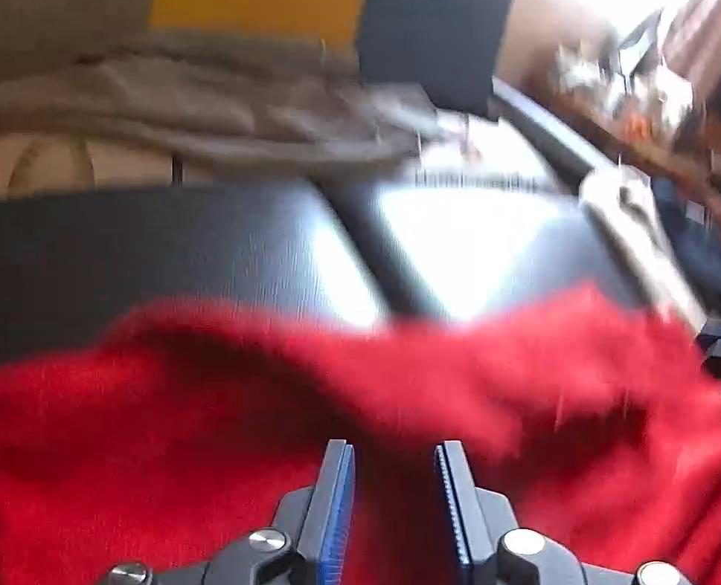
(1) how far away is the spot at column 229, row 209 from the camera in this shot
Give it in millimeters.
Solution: About 315 millimetres.
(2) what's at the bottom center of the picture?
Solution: two gripper jaws
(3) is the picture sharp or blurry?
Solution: blurry, especially the background
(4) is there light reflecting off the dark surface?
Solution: yes, there is
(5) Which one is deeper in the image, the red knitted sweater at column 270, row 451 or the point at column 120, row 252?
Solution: The point at column 120, row 252 sits farther back.
